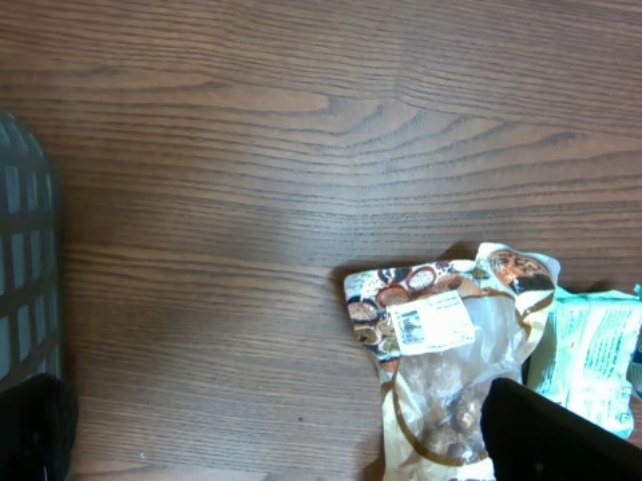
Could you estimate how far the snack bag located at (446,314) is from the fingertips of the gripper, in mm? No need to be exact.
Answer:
around 223 millimeters
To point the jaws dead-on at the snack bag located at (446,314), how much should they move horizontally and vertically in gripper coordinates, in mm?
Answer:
right 112 millimeters; down 98 millimeters
